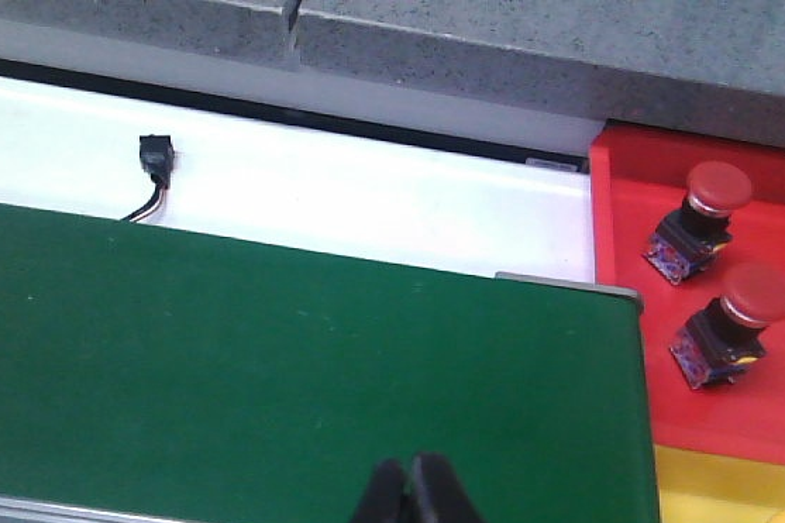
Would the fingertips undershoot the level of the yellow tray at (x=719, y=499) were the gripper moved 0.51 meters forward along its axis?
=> No.
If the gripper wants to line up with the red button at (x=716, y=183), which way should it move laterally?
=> right
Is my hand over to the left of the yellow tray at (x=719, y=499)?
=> Yes.
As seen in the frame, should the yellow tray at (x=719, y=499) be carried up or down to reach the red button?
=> up
